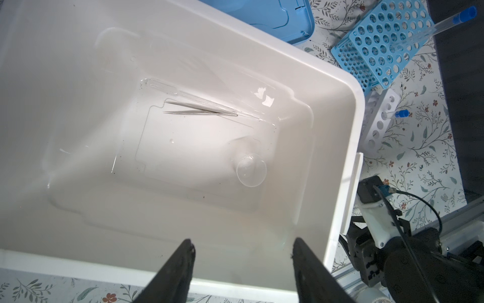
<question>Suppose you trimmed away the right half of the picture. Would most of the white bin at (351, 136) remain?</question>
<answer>no</answer>
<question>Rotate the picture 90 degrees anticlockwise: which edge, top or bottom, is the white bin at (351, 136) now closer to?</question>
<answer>top</answer>
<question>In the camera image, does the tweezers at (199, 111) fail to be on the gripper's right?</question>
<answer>yes</answer>
